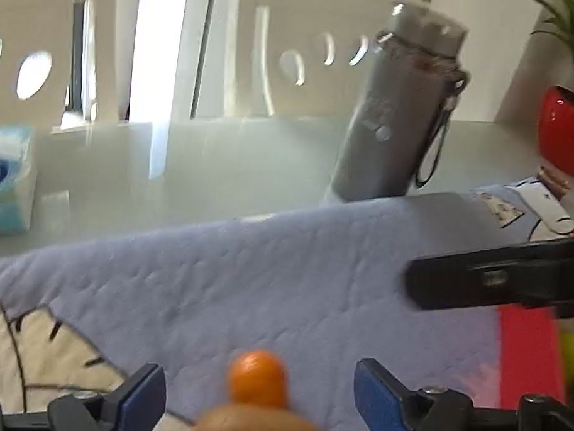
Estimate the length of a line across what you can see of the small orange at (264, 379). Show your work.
Real size ≈ 3.0 cm
Edges: (227, 379), (287, 379)
Apparent size = 287 − 227 = 60 px
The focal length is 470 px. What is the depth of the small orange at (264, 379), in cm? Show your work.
Depth = focal length × real size / apparent size = 470 × 3.0 / 60 = 23.5 cm
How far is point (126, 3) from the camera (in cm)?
145.4
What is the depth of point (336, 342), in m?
0.283
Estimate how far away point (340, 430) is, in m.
0.241
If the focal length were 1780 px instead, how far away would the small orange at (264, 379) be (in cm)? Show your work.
Depth = focal length × real size / apparent size = 1780 × 3.0 / 60 = 89.0 cm
